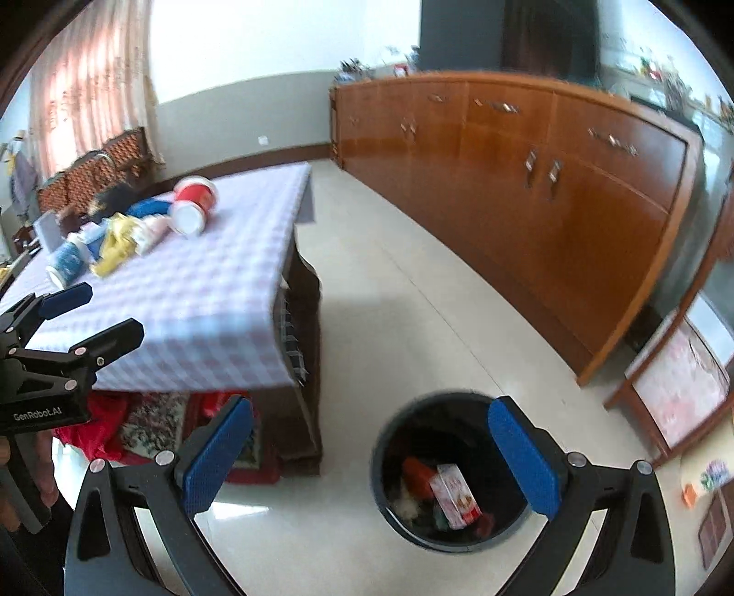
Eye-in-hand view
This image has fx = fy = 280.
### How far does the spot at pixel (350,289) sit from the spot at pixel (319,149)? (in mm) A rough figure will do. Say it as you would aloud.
Two thousand two hundred eleven millimetres.

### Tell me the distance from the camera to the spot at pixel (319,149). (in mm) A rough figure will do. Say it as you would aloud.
Two thousand four hundred forty-three millimetres.

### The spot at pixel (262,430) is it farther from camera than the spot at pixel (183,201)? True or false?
True.

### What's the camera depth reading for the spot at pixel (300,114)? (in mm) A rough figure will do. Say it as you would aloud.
Two thousand one hundred thirty-two millimetres.

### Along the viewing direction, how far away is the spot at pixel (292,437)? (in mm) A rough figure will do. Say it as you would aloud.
Four hundred nine millimetres.

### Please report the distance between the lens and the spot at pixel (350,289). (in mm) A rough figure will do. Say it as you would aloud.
Nine hundred sixty-five millimetres.

